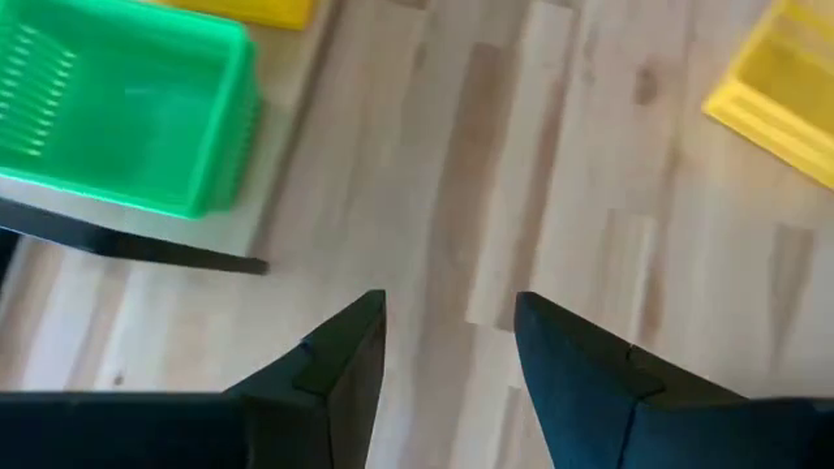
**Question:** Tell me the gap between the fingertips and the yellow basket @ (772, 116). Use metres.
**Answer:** Approximately 0.323 m.

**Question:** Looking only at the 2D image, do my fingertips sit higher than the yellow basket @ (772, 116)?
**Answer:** No.

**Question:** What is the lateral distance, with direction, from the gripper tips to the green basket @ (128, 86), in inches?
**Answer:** Left: 8.7 in.

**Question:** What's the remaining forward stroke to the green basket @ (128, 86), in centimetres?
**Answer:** Approximately 22.3 cm.

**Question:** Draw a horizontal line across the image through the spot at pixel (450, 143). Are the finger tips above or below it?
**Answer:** Below.

